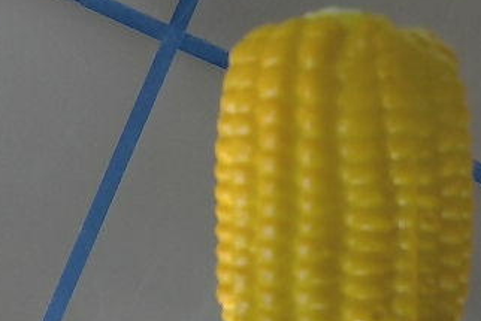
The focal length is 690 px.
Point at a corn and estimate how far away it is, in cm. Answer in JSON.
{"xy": [344, 153], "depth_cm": 13.0}
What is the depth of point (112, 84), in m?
0.371
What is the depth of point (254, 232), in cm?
13.5
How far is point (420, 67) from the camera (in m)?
0.136
